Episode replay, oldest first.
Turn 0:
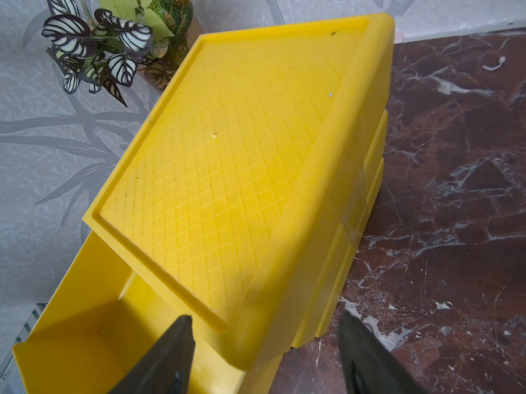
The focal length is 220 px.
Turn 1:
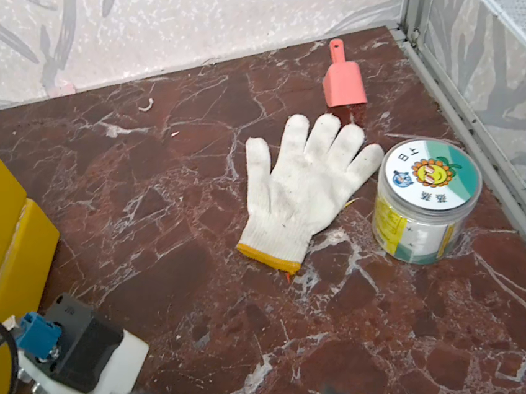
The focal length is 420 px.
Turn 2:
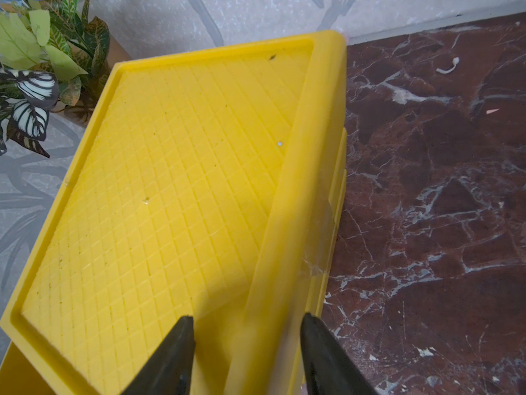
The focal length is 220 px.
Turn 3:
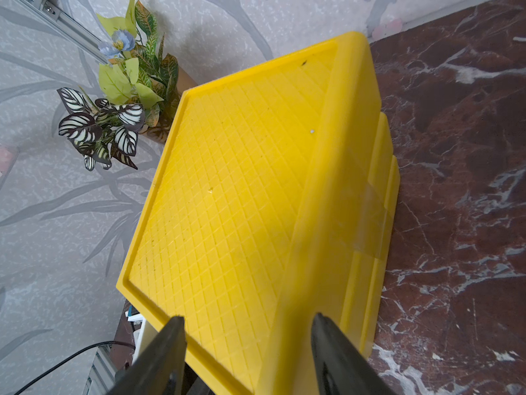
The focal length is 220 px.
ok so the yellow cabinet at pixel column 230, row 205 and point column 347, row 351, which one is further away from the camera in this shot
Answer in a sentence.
Between point column 347, row 351 and the yellow cabinet at pixel column 230, row 205, the one that lies farther from the camera is the yellow cabinet at pixel column 230, row 205.
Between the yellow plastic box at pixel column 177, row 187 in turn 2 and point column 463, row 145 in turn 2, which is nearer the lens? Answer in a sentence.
Checking point column 463, row 145 in turn 2 against the yellow plastic box at pixel column 177, row 187 in turn 2, the one with less depth is the yellow plastic box at pixel column 177, row 187 in turn 2.
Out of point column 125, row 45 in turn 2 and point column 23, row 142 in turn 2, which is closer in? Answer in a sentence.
Weighing point column 125, row 45 in turn 2 against point column 23, row 142 in turn 2 for camera distance, the nearer is point column 23, row 142 in turn 2.
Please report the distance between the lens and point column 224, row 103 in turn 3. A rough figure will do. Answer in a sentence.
Point column 224, row 103 in turn 3 lies at roughly 19 cm from the camera.
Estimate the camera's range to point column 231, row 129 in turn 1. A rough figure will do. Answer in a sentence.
Point column 231, row 129 in turn 1 lies at roughly 56 cm from the camera.
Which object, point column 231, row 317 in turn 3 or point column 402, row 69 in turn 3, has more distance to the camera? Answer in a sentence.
For point column 231, row 317 in turn 3 versus point column 402, row 69 in turn 3, the deeper object is point column 402, row 69 in turn 3.
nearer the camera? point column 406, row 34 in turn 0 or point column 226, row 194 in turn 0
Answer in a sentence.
Of the two, point column 406, row 34 in turn 0 and point column 226, row 194 in turn 0, the one nearest the camera is point column 226, row 194 in turn 0.
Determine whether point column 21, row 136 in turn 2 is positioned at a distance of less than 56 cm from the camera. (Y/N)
Y
